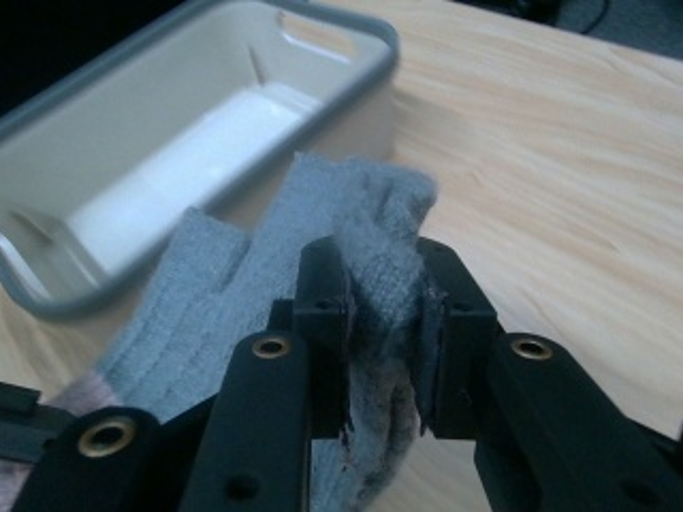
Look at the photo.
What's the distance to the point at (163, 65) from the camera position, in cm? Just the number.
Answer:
36.4
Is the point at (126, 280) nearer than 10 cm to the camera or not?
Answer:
no
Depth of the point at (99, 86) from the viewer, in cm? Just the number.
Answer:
33.7
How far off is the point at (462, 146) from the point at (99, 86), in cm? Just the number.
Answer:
27.3
